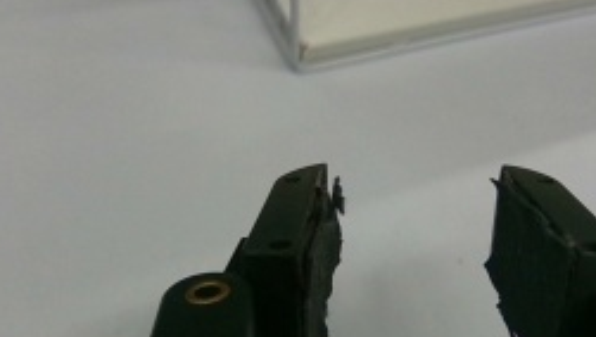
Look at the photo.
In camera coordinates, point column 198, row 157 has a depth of twenty-three centimetres.
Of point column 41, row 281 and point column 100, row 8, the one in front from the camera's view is point column 41, row 281.
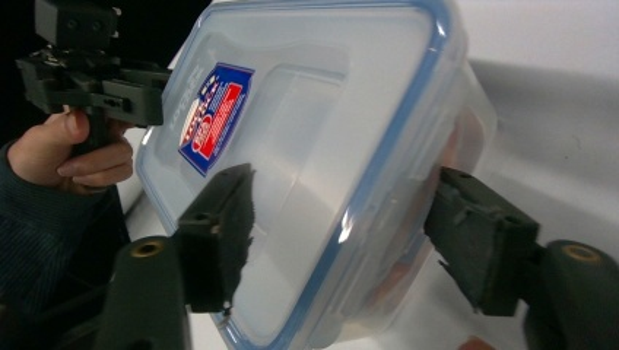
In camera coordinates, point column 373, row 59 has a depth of eleven centimetres.
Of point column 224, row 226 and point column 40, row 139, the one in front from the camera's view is point column 224, row 226.
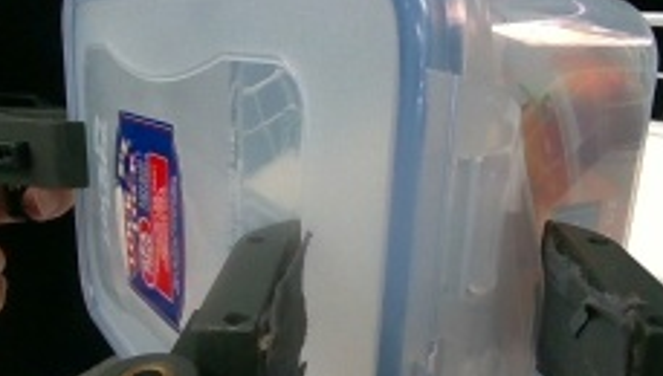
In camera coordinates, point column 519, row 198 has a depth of nine centimetres.
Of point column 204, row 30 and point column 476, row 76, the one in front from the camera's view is point column 476, row 76.
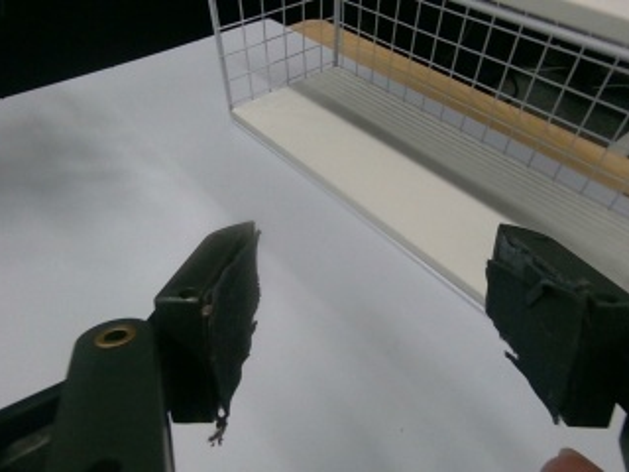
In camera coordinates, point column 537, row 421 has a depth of twenty-five centimetres.
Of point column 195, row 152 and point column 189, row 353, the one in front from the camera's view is point column 189, row 353.
